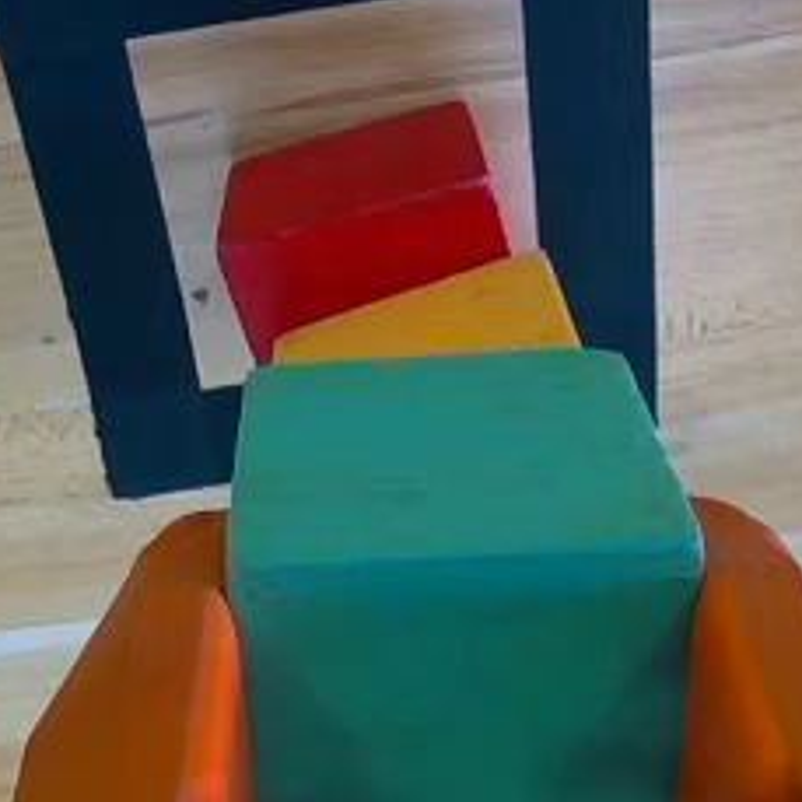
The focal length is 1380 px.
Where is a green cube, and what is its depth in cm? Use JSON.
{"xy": [467, 555], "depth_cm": 11.9}
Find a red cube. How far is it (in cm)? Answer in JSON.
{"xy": [344, 222], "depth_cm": 18.8}
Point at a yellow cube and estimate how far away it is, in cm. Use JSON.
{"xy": [499, 309], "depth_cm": 17.9}
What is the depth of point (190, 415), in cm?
25.1
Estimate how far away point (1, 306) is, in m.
0.238
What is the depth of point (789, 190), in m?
0.232
